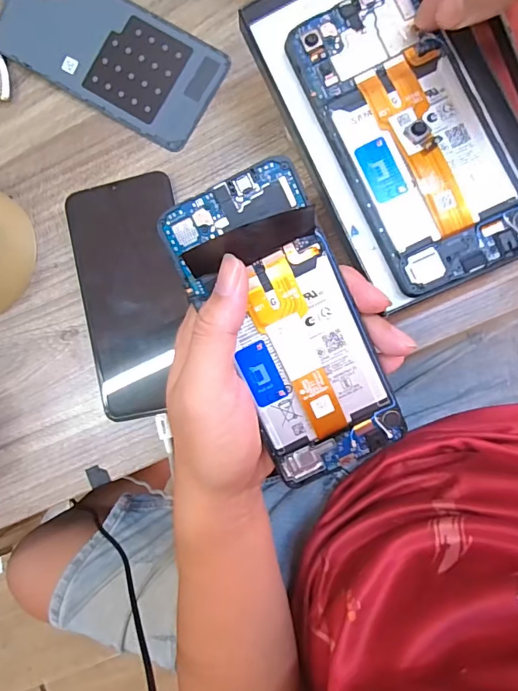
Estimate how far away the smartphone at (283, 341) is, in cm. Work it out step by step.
Edge pixels: (220, 181), (347, 469)
Physical size parallel to the image plane ~ 15.9 cm
Apparent size = sqrt((347 - 220)**2 + (469 - 181)**2) = 315 px
Focal length ~ 430 px
Distance from the camera = focal length * physical size / apparent size = 430 * 15.9 / 315 = 21.7 cm
